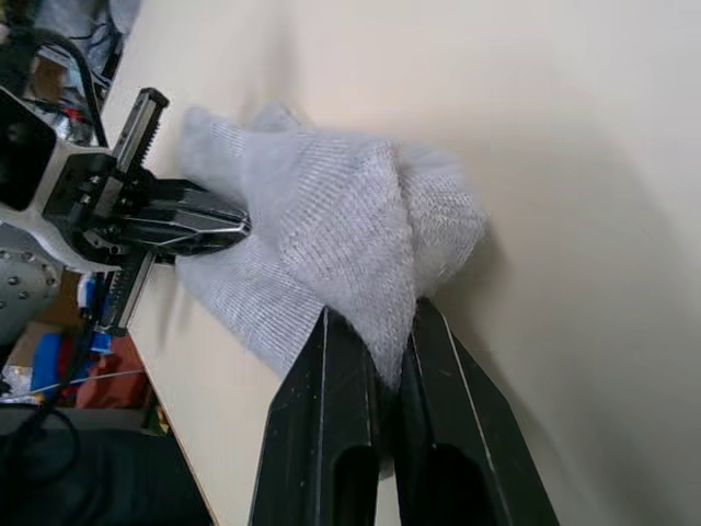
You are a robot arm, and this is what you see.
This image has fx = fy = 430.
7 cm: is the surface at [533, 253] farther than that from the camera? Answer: yes
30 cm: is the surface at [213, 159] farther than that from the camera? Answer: no
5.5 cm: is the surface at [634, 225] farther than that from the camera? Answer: yes
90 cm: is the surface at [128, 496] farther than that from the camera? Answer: no
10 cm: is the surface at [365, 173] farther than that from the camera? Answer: no
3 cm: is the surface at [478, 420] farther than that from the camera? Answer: yes
